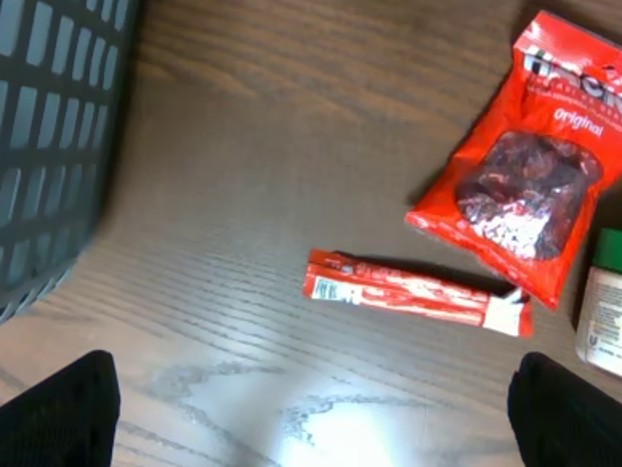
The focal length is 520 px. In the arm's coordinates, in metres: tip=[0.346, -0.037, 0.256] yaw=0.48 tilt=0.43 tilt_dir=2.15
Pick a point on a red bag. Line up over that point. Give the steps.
Red bag: pixel (589, 105)
Where the gripper would land: (325, 232)
Offset right in the picture ≈ 0.159 m
Offset up in the picture ≈ 0.084 m
Picture right, in the arm's axes = (cos(yaw), sin(yaw)) = (cos(0.48), sin(0.48)) = (0.887, 0.462)
Picture up, in the arm's axes = (-sin(yaw), cos(yaw)) = (-0.462, 0.887)
Move = offset right · picture right + offset up · picture up = 0.159 · (0.887, 0.462) + 0.084 · (-0.462, 0.887) = (0.102, 0.148) m
Target = tip + move = (0.346, -0.037) + (0.102, 0.148) = (0.448, 0.111) m
Distance to move = √(0.102² + 0.148²) = 0.180 m
Lined up before the move (within 0.02 m)? 0.180 ≥ 0.02, so no
